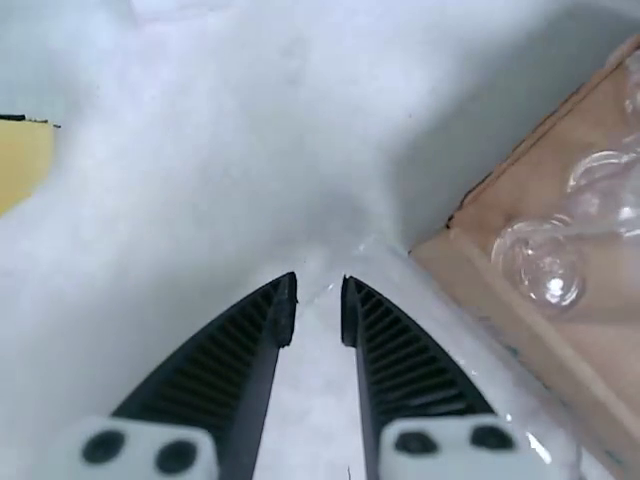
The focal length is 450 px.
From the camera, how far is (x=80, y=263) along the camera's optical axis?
17.6 cm

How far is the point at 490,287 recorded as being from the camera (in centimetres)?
13.5

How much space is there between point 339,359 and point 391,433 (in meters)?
0.095

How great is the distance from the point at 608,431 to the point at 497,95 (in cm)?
13.4

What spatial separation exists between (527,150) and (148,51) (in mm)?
159

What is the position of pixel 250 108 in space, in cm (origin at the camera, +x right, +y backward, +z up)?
(-3.3, -19.1, 5.6)

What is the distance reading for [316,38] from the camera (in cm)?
19.8

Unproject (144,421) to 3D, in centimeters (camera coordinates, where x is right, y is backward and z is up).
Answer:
(-3.3, -8.1, -3.2)

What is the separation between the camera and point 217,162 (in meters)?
0.186

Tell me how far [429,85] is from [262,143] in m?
0.076

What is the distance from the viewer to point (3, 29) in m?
0.196

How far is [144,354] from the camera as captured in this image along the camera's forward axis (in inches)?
6.70

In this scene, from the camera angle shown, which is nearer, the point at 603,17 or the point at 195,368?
the point at 195,368

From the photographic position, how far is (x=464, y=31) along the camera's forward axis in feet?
0.658

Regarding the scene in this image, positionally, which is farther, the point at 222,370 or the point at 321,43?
the point at 321,43

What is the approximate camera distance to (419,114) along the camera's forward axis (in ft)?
0.630

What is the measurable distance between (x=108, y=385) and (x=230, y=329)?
8.7 cm

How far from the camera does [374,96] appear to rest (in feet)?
0.634

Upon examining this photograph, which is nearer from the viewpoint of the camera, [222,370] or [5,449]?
[222,370]

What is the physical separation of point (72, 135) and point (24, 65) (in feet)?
0.133

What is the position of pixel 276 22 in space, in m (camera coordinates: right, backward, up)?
(-0.023, -0.199, 0.096)
